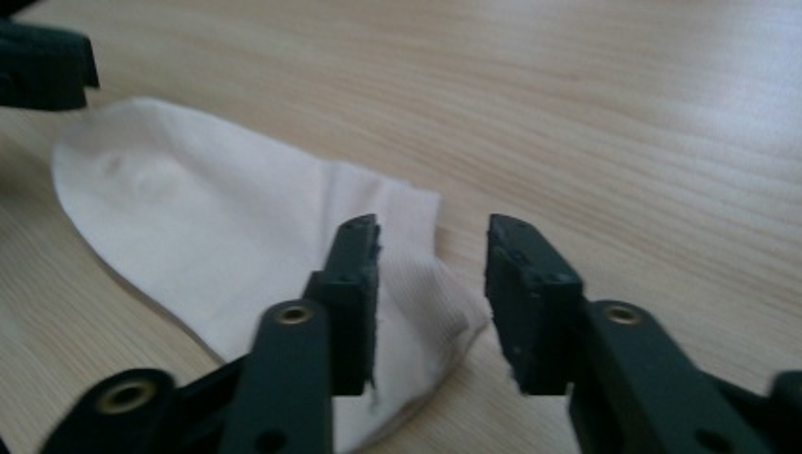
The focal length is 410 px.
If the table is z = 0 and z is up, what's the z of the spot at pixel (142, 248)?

0.0 centimeters

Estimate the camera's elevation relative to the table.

13.4 centimeters

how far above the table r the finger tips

3.8 centimeters

